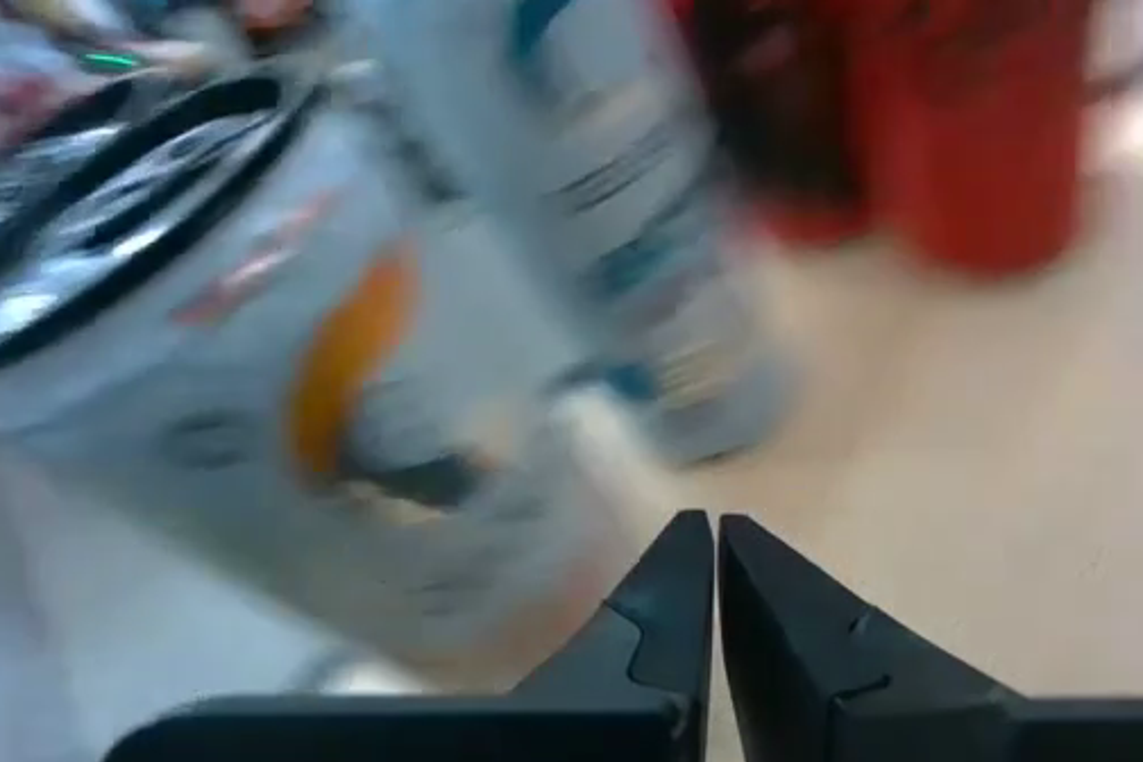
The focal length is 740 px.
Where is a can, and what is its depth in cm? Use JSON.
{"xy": [540, 87], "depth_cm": 13.5}
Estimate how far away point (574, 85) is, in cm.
13.7
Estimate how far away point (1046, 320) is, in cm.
20.7
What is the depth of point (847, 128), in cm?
22.4
